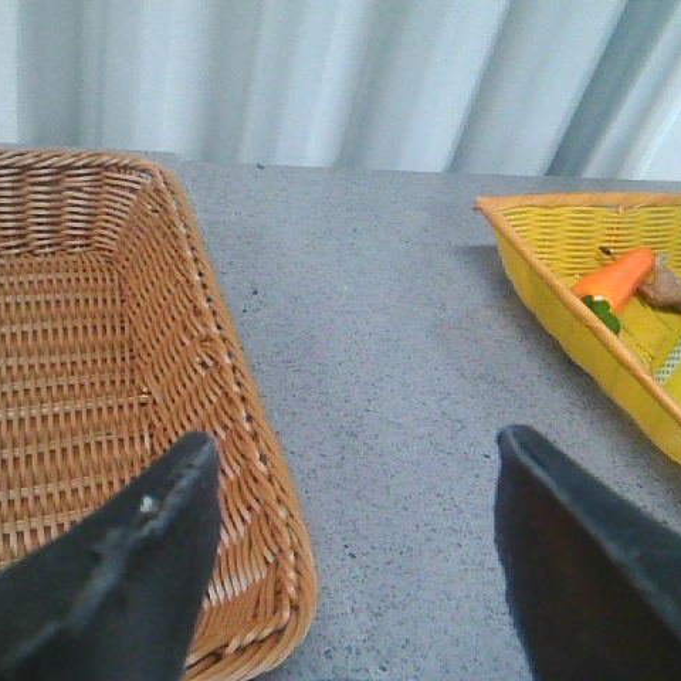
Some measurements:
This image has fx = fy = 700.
(1) Report the distance the basket at [70, 339] lies ahead of the fingertips along the gripper's heading.
Solution: 0.264 m
(2) Could you work out how far sideways the hand must move to line up with the basket at [70, 339]?
Solution: left: 0.155 m
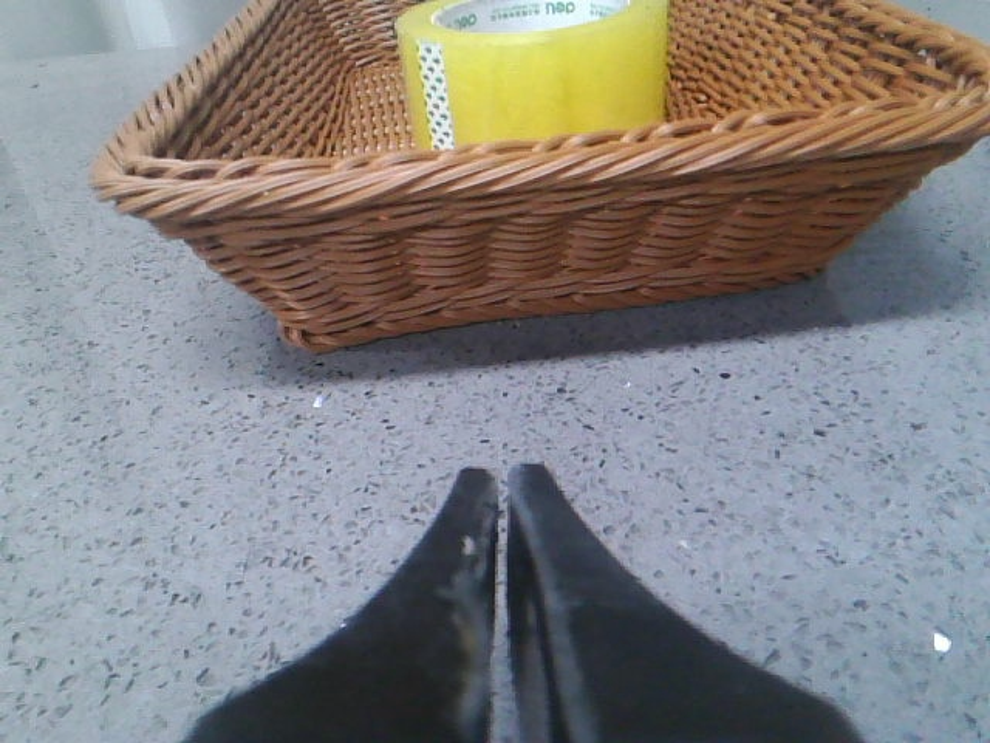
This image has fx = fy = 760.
(3) Report the distance the yellow tape roll lies ahead of the fingertips along the gripper's heading.
Solution: 0.192 m
(4) Could you work out how far sideways the hand must move to line up with the basket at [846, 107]?
Solution: right: 0.085 m
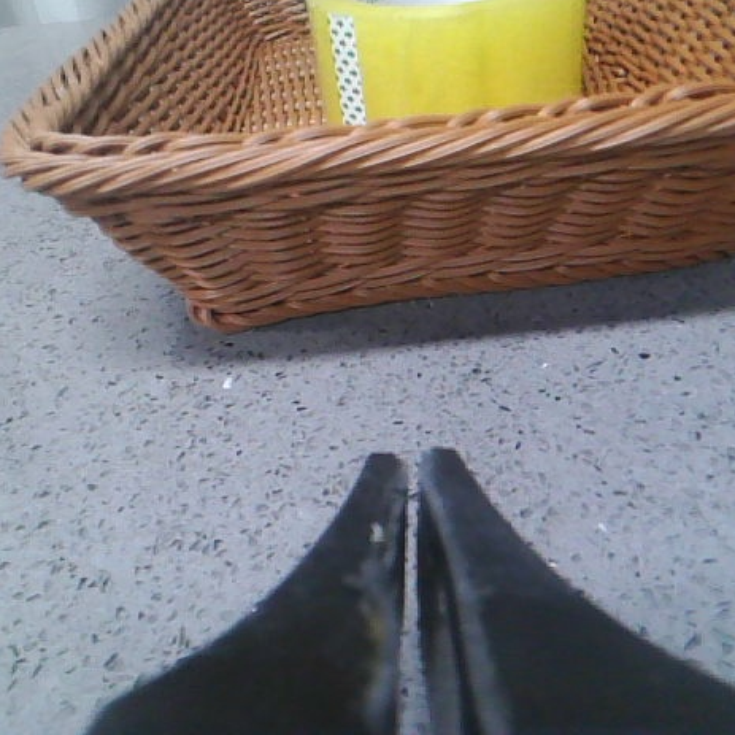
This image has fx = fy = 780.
(5) Report the distance the yellow tape roll lies ahead of the fingertips along the gripper's heading.
Solution: 0.193 m
(6) Could you work out how far sideways the hand must move to line up with the basket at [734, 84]?
Solution: right: 0.078 m
